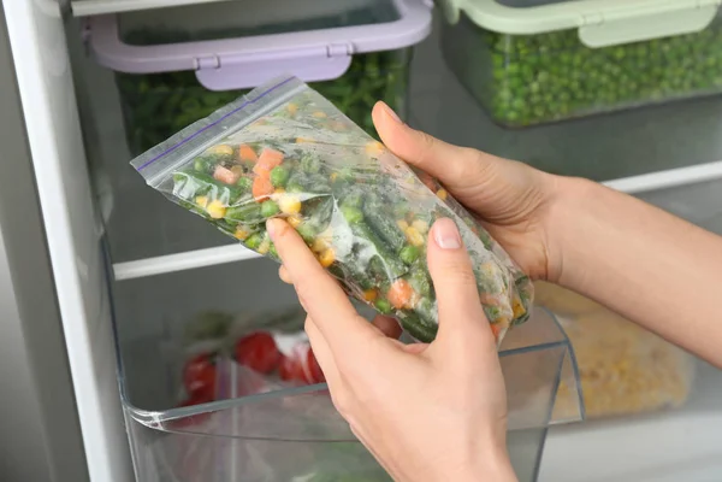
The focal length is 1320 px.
the plastic freezer bag @ 331,200 estimated length - 185 mm
the plastic freezer bag @ 331,200 depth (from camera) - 627 mm
